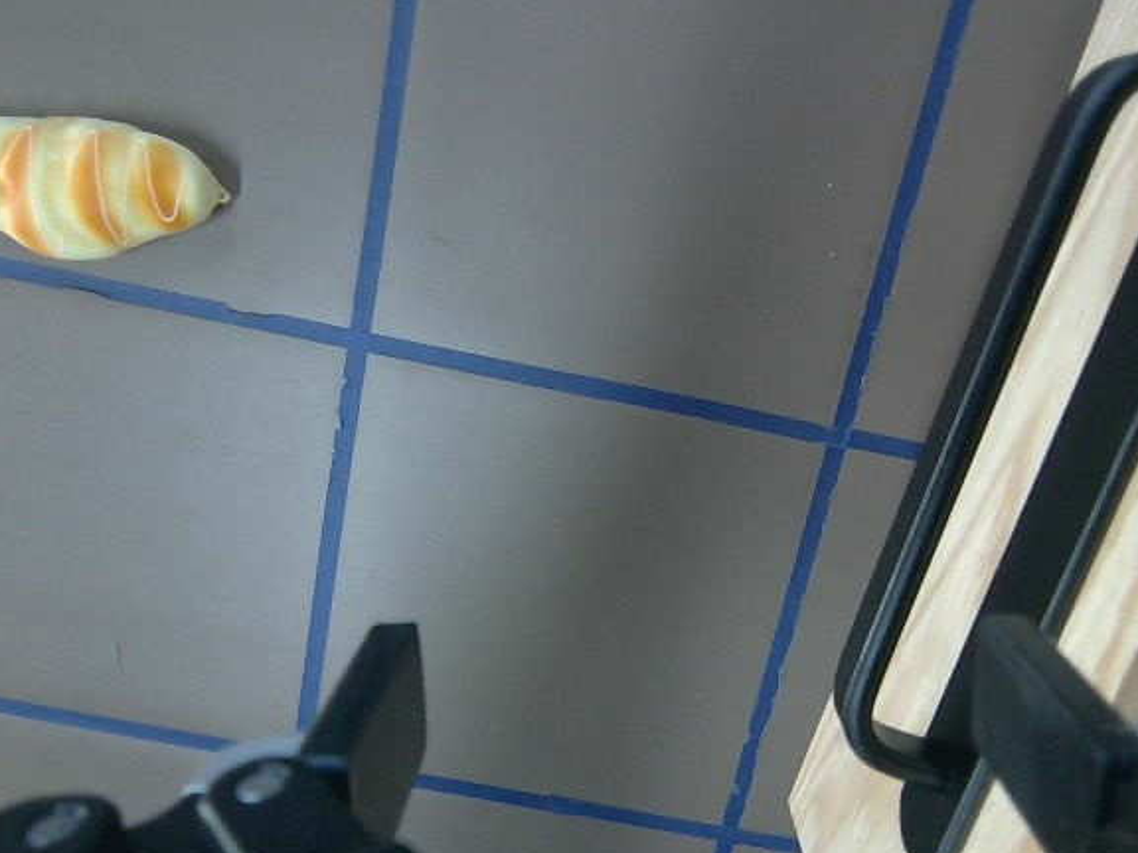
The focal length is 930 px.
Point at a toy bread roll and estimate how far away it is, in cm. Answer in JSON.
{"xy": [78, 188], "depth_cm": 39.4}
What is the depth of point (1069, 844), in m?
0.113
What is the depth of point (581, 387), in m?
0.454
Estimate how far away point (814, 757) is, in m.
0.308
